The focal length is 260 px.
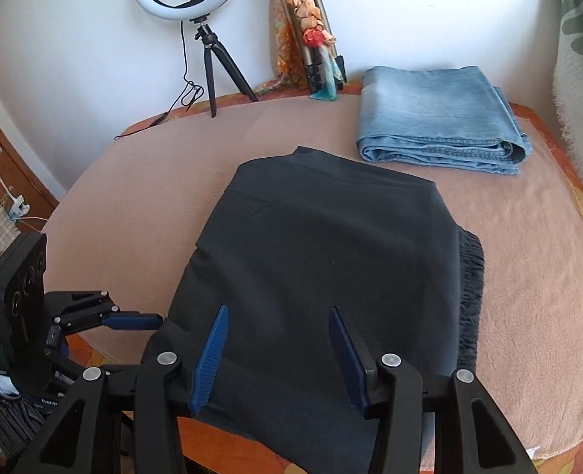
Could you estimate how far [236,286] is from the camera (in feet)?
0.689

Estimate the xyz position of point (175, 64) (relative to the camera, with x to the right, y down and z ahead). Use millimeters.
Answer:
(-298, -458, 531)

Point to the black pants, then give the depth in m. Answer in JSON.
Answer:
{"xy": [324, 268], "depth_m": 0.205}

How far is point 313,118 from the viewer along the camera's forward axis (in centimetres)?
40.0

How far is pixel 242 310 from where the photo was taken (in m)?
0.197

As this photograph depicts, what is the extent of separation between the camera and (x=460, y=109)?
28.8 centimetres

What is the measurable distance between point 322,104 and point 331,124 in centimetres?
8.1

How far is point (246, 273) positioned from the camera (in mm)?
218

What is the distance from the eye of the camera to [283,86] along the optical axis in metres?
0.509

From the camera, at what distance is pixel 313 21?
0.319m

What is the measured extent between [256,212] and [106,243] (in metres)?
0.265

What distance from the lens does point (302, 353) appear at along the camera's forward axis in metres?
0.171

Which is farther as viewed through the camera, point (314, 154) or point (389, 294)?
point (314, 154)

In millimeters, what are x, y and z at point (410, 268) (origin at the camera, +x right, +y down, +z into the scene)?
(89, 23, 182)

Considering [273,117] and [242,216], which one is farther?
[273,117]

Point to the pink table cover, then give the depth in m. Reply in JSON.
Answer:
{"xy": [145, 209], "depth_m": 0.356}

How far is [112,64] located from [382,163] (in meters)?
0.821

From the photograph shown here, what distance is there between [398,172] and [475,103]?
0.730 ft

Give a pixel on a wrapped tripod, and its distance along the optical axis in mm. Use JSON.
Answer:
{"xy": [307, 25], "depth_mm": 327}

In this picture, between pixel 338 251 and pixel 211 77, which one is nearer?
pixel 338 251
